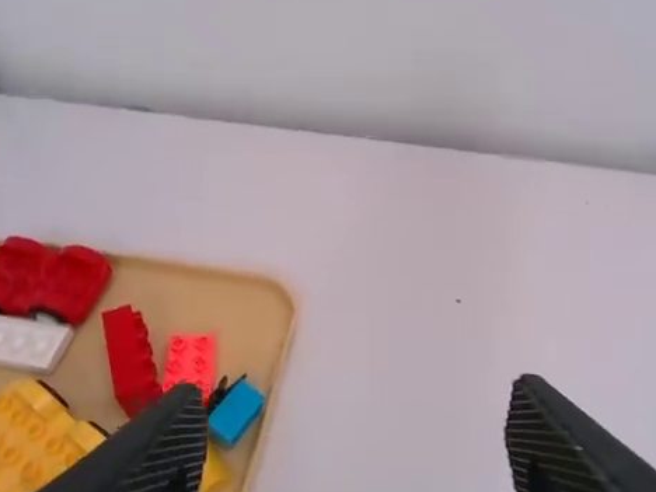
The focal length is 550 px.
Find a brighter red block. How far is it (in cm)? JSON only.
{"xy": [191, 362], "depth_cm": 36.4}
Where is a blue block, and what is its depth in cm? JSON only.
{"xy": [234, 410], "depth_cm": 32.3}
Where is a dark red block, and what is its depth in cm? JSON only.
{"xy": [131, 359], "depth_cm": 34.1}
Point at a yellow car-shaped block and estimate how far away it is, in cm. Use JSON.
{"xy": [23, 440], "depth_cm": 30.8}
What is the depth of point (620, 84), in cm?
49.5
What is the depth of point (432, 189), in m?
0.504
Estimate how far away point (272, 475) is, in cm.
33.0
